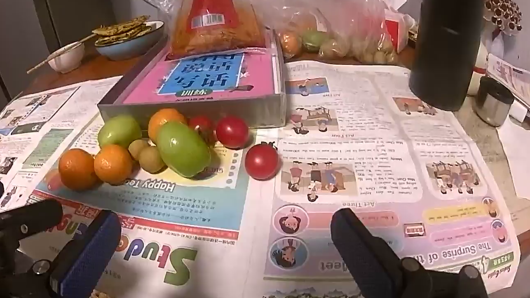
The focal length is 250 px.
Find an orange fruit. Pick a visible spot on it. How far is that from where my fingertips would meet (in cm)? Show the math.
Where the fingertips would meet: at (229, 207), depth ≈ 12.9 cm
Orange fruit: at (164, 115), depth ≈ 24.5 cm
Ahead = object depth - fingertip depth = 24.5 - 12.9 = 11.6 cm
Right of the fingertips ≈ -6.4 cm
Down from the fingertips ≈ -5.9 cm
Straight-line distance = √(ahead² + right² + down²) = √(11.6² + (-6.4)² + (-5.9)²) = 14.5 cm
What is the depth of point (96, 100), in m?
0.387
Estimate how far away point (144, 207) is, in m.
0.206
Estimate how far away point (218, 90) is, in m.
0.330
